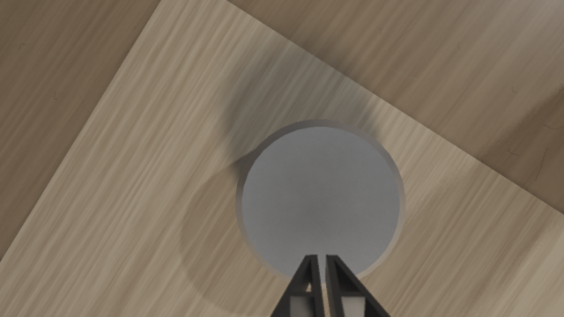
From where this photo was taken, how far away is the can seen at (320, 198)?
Around 19.8 centimetres.
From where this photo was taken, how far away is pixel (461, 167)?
Around 22.9 centimetres.
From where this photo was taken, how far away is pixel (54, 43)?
Around 23.9 centimetres.
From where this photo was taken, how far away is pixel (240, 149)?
Around 23.4 centimetres.
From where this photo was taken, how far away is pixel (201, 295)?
Around 23.8 centimetres.
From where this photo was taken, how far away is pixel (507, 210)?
Around 22.8 centimetres.
